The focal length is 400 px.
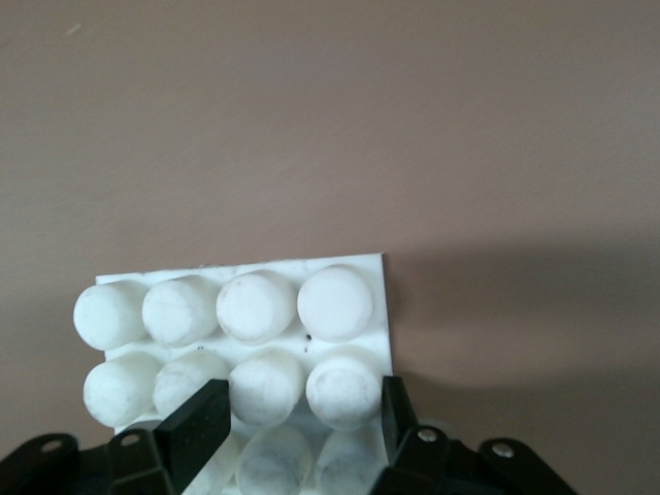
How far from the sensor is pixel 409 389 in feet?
0.518

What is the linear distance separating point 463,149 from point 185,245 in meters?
0.122

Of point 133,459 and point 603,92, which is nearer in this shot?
point 133,459

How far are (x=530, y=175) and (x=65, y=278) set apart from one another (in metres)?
0.208

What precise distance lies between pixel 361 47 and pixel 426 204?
66 mm

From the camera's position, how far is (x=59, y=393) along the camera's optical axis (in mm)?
191

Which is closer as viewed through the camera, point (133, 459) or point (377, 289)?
point (133, 459)

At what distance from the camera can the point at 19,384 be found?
196 mm

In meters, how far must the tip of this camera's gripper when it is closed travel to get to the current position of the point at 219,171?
0.100

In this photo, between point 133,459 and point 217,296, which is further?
point 217,296

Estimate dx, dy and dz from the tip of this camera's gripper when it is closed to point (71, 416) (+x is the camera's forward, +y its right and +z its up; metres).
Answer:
(0.027, -0.115, -0.021)

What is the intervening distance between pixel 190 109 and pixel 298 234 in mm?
72

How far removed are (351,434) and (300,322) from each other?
0.045 metres

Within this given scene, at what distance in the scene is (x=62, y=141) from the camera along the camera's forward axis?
0.606 feet

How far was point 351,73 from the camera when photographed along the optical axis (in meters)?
0.157

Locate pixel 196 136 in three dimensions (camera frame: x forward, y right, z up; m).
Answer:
(0.171, -0.059, 0.048)

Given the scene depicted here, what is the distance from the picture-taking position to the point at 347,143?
158mm

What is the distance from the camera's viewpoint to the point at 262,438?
0.148 metres

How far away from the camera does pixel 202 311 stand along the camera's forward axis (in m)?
0.149

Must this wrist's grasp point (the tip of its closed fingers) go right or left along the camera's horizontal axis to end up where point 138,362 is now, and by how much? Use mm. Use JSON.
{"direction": "left", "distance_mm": 67}

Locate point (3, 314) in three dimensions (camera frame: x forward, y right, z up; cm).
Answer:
(19.6, -16.3, -3.2)

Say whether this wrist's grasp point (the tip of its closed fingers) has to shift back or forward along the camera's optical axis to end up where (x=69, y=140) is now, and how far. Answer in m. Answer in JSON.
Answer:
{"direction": "forward", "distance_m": 0.020}

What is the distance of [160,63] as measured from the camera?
17.3cm

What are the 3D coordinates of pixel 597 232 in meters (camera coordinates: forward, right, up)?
(0.142, 0.095, 0.006)

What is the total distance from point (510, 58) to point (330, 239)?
9.5 centimetres
